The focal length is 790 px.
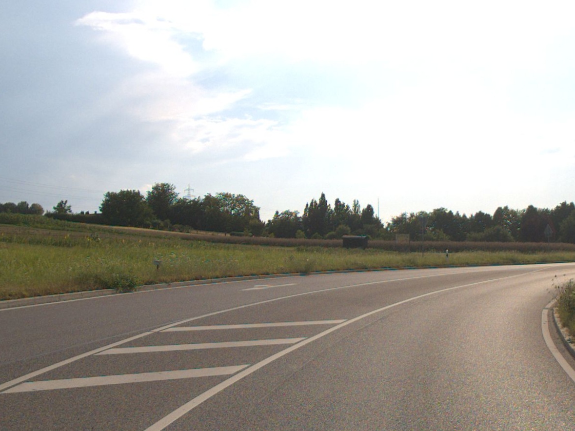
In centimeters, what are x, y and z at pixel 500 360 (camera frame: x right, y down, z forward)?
(295, 191, 1075)

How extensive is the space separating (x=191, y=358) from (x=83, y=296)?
9.66 meters

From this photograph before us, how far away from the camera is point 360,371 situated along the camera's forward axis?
939 centimetres

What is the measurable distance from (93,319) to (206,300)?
5139 millimetres

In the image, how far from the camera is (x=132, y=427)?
6.45 metres

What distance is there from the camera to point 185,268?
26.9 metres

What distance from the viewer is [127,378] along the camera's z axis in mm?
8606

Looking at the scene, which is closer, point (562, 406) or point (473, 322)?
point (562, 406)

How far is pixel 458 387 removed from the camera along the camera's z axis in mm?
8498

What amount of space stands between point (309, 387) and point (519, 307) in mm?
12389

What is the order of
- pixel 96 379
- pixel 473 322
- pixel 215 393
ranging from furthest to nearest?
pixel 473 322 → pixel 96 379 → pixel 215 393

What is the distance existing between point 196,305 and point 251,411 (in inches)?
438

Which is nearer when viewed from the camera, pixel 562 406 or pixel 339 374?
pixel 562 406

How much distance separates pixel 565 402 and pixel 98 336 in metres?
7.18

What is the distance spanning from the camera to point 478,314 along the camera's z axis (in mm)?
17329

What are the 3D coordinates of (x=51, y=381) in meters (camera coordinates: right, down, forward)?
(-2.47, 1.66, 8.29)

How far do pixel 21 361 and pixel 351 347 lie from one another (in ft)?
15.1

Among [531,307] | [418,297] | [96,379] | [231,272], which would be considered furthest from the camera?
[231,272]

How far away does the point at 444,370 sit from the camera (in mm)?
9586

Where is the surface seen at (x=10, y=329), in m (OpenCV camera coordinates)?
(-4.48, 1.76, 12.86)

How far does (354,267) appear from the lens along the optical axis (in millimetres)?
40424

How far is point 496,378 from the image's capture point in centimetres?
904

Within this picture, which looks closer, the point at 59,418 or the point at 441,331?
the point at 59,418
